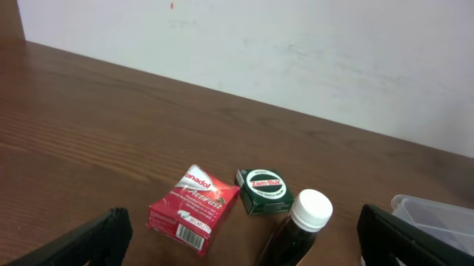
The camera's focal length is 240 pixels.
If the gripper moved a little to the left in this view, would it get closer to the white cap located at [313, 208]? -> no
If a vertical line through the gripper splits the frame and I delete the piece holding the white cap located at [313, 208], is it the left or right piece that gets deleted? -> right
